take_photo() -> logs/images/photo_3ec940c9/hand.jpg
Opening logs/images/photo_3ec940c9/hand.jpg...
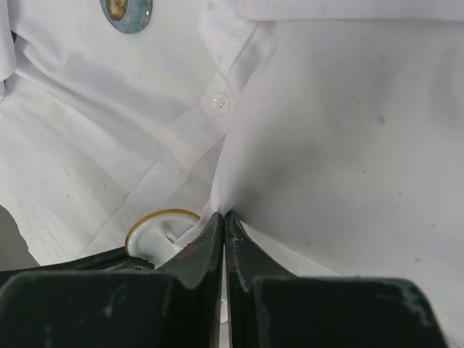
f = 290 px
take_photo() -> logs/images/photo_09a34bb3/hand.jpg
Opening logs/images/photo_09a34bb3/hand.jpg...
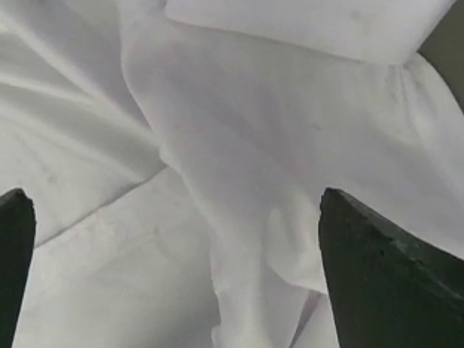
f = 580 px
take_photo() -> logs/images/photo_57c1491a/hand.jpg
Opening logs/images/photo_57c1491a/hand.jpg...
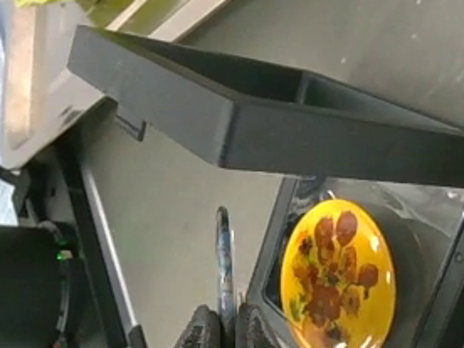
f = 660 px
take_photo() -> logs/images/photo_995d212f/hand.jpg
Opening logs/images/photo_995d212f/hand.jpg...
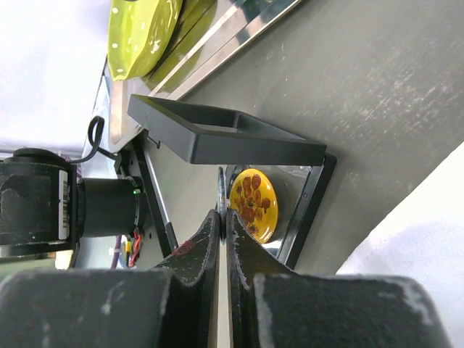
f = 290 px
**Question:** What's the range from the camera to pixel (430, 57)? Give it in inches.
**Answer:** 4.1 inches.

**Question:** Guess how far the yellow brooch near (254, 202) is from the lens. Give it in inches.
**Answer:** 6.2 inches.

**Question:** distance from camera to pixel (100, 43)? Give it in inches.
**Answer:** 18.7 inches.

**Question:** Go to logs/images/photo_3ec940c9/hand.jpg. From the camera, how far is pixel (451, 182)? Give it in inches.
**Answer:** 4.8 inches.

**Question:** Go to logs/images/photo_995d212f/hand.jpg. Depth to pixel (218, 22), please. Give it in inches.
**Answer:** 8.5 inches.

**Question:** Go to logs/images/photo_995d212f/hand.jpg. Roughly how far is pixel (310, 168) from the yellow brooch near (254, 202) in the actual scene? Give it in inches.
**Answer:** 1.5 inches.

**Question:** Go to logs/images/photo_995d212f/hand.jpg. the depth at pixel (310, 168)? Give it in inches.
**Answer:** 5.4 inches.

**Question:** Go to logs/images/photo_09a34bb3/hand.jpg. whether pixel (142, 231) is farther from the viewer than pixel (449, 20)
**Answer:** Yes.

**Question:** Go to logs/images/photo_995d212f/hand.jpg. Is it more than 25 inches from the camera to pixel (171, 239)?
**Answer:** No.

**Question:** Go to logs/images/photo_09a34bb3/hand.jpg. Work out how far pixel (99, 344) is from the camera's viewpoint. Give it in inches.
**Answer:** 12.7 inches.

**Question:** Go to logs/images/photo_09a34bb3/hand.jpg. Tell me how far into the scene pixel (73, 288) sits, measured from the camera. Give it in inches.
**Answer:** 12.5 inches.

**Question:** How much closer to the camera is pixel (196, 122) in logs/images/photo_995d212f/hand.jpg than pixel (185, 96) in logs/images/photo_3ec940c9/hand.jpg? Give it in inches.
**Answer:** 1.5 inches.

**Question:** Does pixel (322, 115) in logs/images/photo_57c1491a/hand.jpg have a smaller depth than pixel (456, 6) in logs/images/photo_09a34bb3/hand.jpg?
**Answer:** Yes.

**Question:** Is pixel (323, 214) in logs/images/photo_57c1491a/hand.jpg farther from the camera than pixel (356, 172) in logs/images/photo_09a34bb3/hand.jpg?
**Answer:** No.

